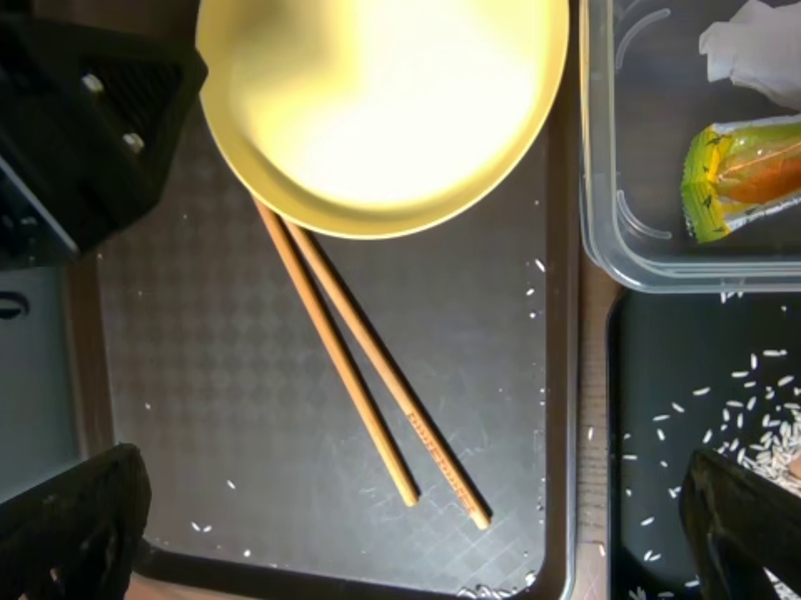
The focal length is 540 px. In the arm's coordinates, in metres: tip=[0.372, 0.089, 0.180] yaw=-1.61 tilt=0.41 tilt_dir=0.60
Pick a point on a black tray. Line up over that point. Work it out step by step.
Black tray: pixel (685, 339)
Where the gripper would land: (502, 331)
Offset right in the image ≈ 0.086 m
Offset up in the image ≈ 0.000 m
Image right, in the arm's axes = (cos(yaw), sin(yaw)) = (cos(-1.61), sin(-1.61)) = (-0.039, -0.999)
Image up, in the arm's axes = (-sin(yaw), cos(yaw)) = (0.999, -0.039)
Move = offset right × image right + offset up × image up = 0.086 × (-0.039, -0.999) + 0.000 × (0.999, -0.039) = (-0.003, -0.086) m
New position = tip + move = (0.372, 0.089) + (-0.003, -0.086) = (0.369, 0.003) m
Length of the move = √((-0.003)² + (-0.086)²) = 0.086 m
Lined up to begin with (within 0.02 m)? 0.086 ≥ 0.02, so no
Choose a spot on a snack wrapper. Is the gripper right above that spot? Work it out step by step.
Snack wrapper: pixel (766, 164)
Where the gripper would land: (502, 331)
Offset right in the image ≈ 0.107 m
Offset up in the image ≈ 0.077 m
Image right, in the arm's axes = (cos(yaw), sin(yaw)) = (cos(-1.61), sin(-1.61)) = (-0.039, -0.999)
Image up, in the arm's axes = (-sin(yaw), cos(yaw)) = (0.999, -0.039)
Move = offset right × image right + offset up × image up = 0.107 × (-0.039, -0.999) + 0.077 × (0.999, -0.039) = (0.073, -0.110) m
New position = tip + move = (0.372, 0.089) + (0.073, -0.110) = (0.445, -0.021) m
Length of the move = √(0.073² + (-0.110)²) = 0.132 m
Lined up (within 0.02 m)? 0.132 ≥ 0.02, so no
